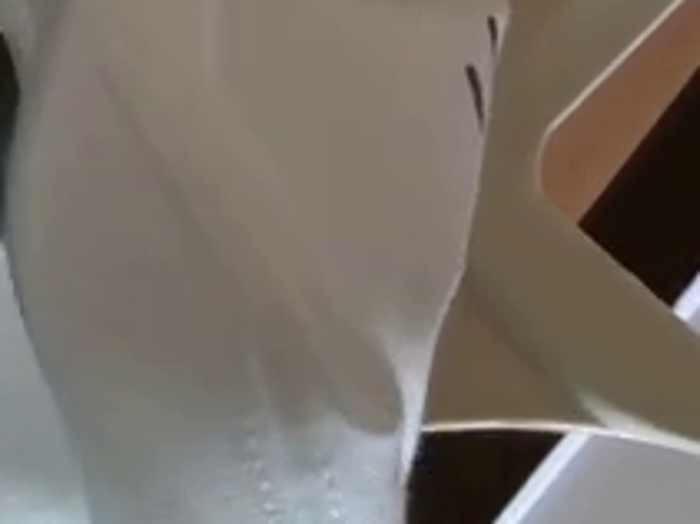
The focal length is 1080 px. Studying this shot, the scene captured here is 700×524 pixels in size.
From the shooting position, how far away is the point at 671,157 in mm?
671

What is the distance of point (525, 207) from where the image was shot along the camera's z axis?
8.58 inches

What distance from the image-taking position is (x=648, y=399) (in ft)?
0.634

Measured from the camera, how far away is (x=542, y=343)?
0.200 metres

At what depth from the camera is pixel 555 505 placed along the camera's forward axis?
688 millimetres

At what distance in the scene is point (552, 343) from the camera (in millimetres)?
200

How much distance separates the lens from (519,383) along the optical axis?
0.650ft

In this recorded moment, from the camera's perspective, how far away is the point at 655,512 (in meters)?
0.637

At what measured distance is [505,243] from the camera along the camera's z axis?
0.699 ft
